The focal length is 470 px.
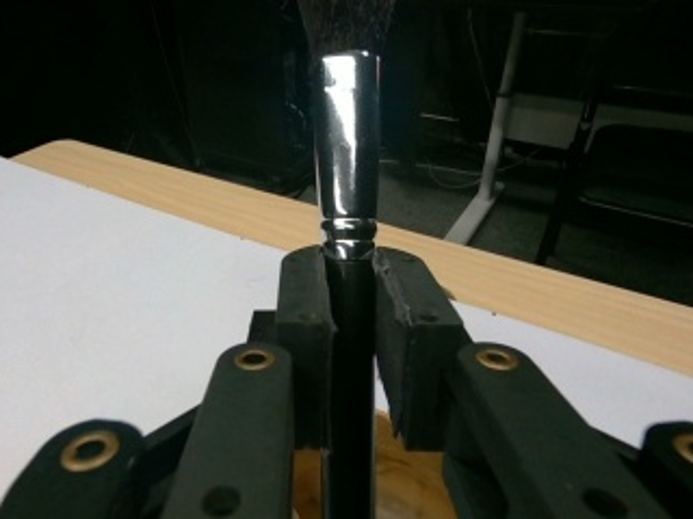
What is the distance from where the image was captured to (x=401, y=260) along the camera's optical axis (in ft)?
0.332

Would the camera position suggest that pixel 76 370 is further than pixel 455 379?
Yes

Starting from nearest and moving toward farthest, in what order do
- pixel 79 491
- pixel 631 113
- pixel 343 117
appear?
1. pixel 79 491
2. pixel 343 117
3. pixel 631 113

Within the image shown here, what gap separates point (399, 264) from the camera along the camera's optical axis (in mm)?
99

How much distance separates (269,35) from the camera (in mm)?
1405

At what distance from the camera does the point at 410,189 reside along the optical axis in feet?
6.003

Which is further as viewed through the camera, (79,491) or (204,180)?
(204,180)

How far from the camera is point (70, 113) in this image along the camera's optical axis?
1.212 m

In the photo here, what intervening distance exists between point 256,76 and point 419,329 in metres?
1.564

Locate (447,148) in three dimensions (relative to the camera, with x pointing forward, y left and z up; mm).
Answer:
(2105, -437, 490)

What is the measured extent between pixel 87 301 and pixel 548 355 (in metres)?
0.300

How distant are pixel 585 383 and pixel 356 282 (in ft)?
0.707

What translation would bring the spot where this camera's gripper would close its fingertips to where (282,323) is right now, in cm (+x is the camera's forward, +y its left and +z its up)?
(-3.7, 1.0, -0.2)

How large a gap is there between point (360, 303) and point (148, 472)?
52 mm

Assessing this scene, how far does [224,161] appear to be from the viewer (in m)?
1.694

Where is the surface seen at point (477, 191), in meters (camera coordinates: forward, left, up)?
(1.808, -0.487, 0.256)

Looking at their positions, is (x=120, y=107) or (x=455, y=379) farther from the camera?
(x=120, y=107)

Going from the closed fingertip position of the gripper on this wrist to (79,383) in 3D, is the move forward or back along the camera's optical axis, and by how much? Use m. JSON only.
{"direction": "forward", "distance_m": 0.146}

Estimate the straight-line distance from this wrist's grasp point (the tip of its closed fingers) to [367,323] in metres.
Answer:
0.015

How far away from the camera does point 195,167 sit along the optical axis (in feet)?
5.638

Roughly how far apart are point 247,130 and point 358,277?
5.298ft

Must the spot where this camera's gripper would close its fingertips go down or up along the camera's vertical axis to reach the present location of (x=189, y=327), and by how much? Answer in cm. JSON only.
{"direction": "down", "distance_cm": 3.6}

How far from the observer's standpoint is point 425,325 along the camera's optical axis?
76 mm

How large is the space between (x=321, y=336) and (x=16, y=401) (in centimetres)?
25.9

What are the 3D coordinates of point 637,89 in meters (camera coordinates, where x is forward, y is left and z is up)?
(0.968, -0.570, 0.334)

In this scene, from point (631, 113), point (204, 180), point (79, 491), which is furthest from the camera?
point (631, 113)

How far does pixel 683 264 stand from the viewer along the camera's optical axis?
147.7cm
